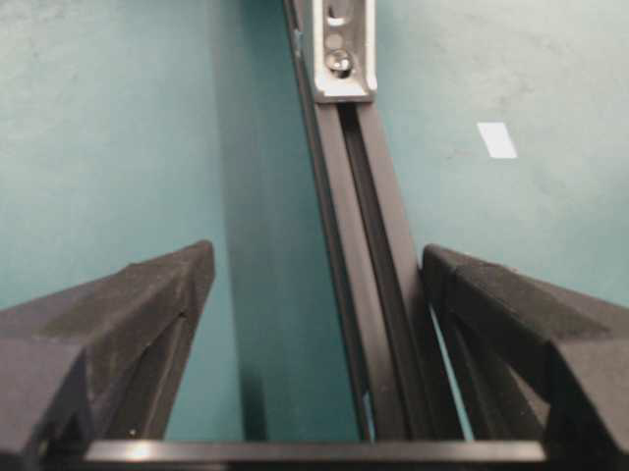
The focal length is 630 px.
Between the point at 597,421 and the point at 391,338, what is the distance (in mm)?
69

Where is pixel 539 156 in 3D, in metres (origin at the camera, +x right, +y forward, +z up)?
(0.089, 0.237, 0.029)

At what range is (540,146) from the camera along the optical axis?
240 mm

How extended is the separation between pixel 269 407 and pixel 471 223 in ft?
0.314

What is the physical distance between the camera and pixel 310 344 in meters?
0.182

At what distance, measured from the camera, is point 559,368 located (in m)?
0.089

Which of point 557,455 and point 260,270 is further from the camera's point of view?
point 260,270

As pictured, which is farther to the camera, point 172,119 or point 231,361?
point 172,119

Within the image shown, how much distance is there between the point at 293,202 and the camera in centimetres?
20.9

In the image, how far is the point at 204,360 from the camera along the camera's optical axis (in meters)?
0.176

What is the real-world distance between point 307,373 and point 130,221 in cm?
7.4

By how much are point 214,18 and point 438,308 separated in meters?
0.166

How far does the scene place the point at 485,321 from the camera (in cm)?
11.7

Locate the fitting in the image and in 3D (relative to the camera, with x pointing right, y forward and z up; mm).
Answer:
[344, 54], at (12, 193, 55)

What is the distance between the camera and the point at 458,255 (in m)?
0.147

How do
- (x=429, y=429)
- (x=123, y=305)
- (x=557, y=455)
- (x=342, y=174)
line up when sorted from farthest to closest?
1. (x=342, y=174)
2. (x=429, y=429)
3. (x=123, y=305)
4. (x=557, y=455)

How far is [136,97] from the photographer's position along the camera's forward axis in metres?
0.227

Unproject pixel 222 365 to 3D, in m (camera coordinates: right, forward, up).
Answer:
(-0.023, 0.175, -0.038)
